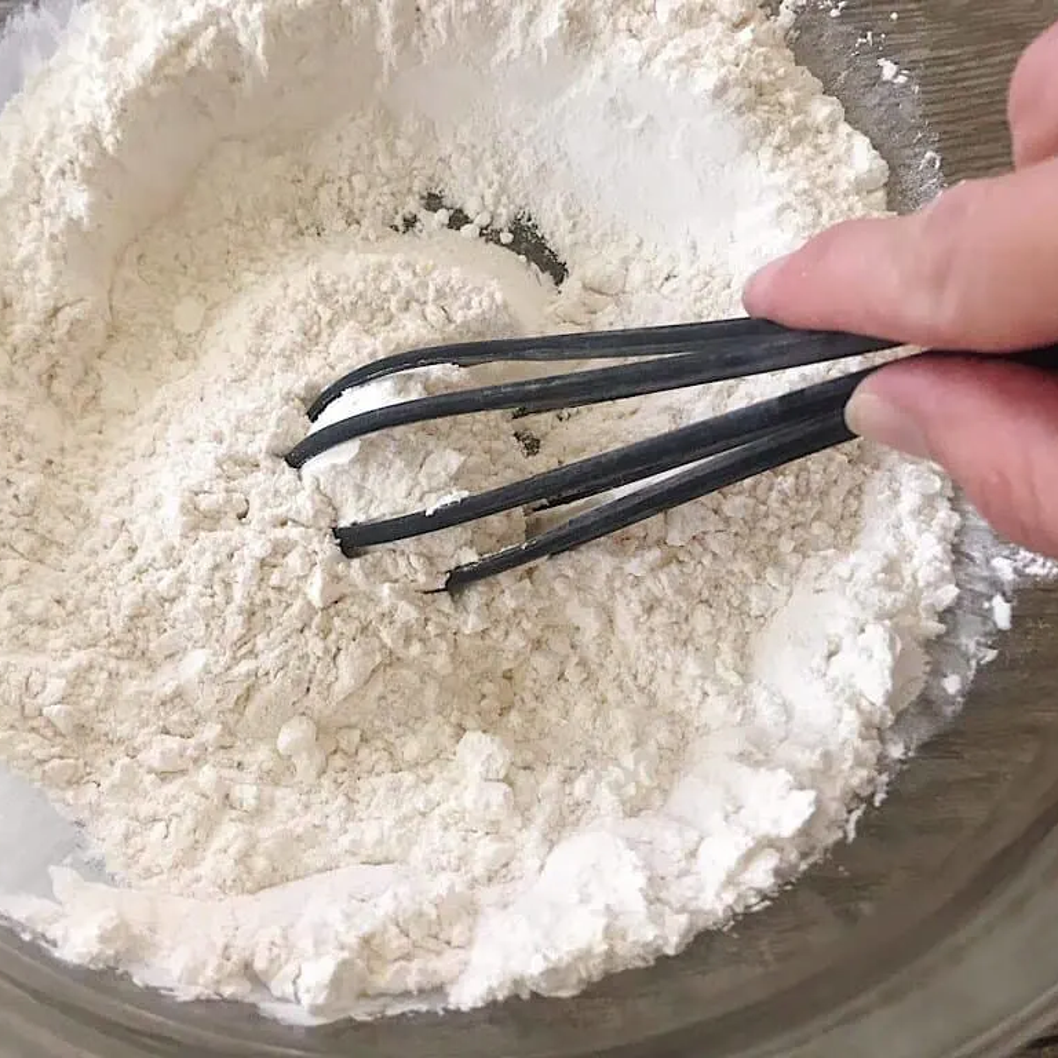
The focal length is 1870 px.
**Question:** The black whisk wire at (595, 380) is how far from the camera? A rough figure will do.
**Answer:** 236 millimetres

